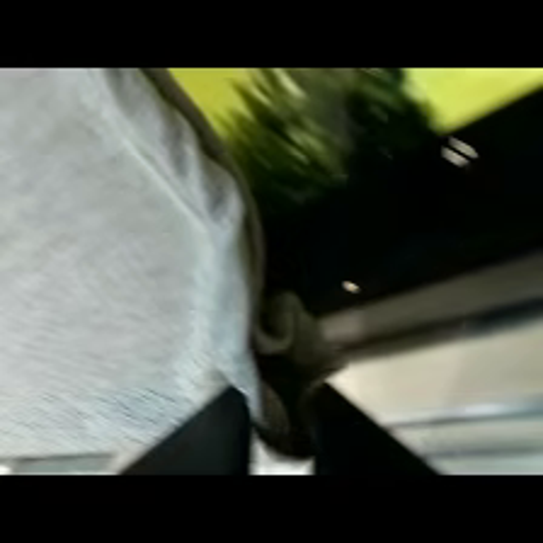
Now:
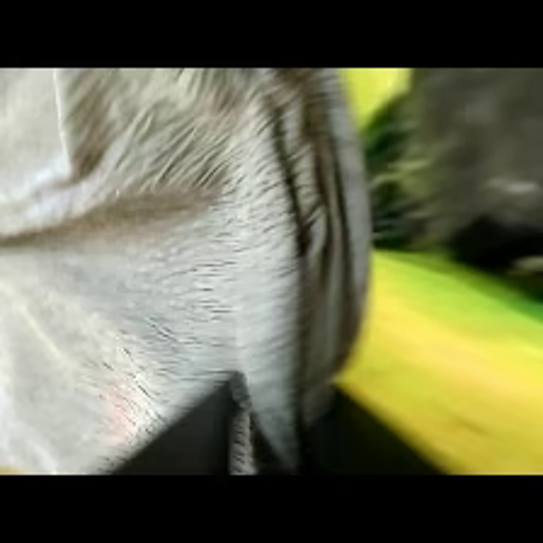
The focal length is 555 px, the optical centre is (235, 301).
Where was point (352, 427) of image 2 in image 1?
on the gripper
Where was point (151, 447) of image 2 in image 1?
on the gripper
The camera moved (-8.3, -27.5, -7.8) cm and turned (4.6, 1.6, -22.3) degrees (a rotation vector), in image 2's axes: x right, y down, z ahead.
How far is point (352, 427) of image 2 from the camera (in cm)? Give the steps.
Same point in image 1: it moves with the camera, so can't triangulate
Depth by eye: about 12.3 cm
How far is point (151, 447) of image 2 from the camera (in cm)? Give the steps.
Same point in image 1: it moves with the camera, so can't triangulate
Depth by eye: about 11.3 cm
